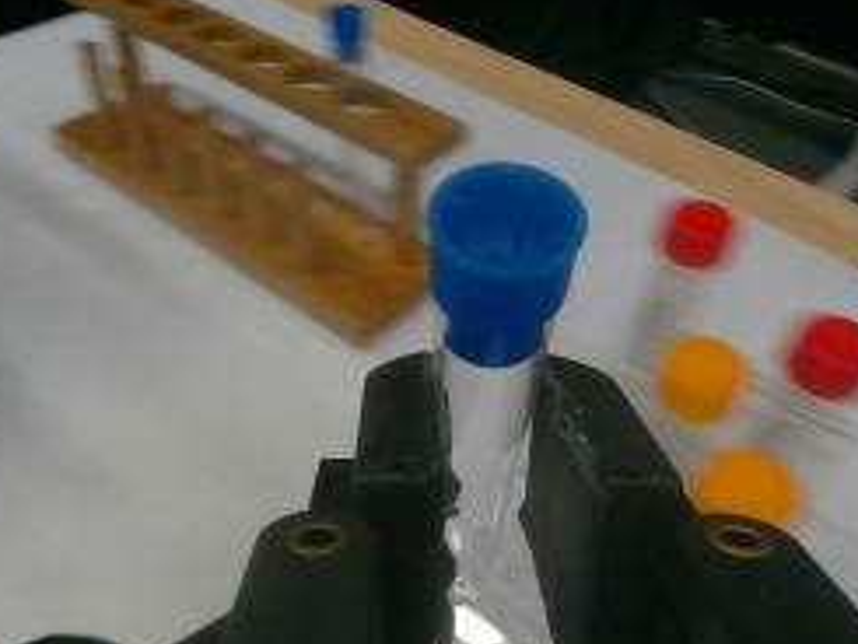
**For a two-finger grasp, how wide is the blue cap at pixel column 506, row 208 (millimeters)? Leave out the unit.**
12

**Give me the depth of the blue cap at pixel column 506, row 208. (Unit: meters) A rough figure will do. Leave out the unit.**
0.07

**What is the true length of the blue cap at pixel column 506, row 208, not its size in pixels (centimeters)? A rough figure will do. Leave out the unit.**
2

